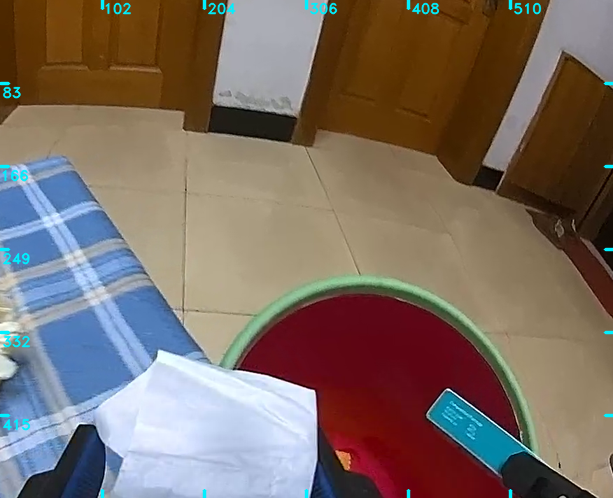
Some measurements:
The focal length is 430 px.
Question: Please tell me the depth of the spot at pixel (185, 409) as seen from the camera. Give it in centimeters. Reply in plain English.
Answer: It's 9 cm away.

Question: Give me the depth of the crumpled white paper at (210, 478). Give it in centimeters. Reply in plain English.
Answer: 8 cm from the camera.

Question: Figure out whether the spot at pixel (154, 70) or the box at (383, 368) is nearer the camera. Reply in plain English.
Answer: Looks like the box at (383, 368).

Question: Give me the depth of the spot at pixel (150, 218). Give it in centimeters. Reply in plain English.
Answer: 119 cm, roughly.

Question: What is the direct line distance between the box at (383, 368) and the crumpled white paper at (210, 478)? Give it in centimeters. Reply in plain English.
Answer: About 32 cm apart.

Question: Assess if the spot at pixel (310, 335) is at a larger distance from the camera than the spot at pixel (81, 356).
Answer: Yes.

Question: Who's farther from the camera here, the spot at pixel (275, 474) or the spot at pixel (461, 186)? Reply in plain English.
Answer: The more distant is the spot at pixel (461, 186).

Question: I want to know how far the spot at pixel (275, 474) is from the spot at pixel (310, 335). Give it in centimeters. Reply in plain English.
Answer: Estimated: 26 cm.

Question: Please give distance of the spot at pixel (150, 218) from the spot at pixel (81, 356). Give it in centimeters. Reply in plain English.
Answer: I get 106 cm.

